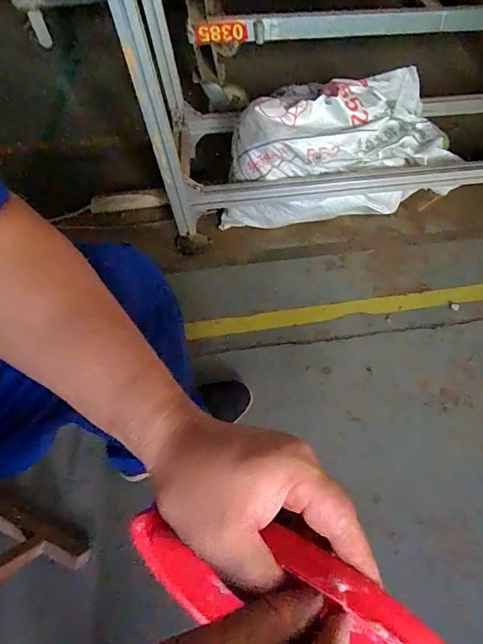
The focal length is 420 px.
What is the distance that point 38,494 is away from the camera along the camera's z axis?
78.9 centimetres

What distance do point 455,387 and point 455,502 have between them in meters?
0.21

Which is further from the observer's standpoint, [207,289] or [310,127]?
[207,289]

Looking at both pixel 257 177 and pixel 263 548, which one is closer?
pixel 263 548

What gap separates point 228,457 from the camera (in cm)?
23.3

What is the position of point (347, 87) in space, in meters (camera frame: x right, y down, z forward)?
(0.234, -0.504, 0.872)

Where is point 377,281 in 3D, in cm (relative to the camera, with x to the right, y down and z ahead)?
(32.8, -9.6, 94.3)

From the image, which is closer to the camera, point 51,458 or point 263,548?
point 263,548

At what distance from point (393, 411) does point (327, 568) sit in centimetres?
59.7

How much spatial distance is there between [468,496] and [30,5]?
88.15 inches

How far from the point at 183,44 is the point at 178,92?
0.647 ft

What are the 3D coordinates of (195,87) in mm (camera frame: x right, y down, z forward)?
(-122, -695, 1278)

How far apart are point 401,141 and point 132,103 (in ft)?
4.15

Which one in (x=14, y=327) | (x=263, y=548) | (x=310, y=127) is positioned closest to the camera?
(x=263, y=548)

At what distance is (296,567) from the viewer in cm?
22.1

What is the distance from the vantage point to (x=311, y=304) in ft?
3.14

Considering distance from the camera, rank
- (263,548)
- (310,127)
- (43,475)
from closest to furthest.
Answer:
(263,548) < (43,475) < (310,127)

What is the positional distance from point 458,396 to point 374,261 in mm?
385

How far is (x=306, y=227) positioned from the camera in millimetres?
1069

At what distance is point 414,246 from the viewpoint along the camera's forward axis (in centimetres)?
98.6

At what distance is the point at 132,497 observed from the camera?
79.0 centimetres

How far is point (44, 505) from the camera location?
2.574ft

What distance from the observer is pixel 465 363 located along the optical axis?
774mm
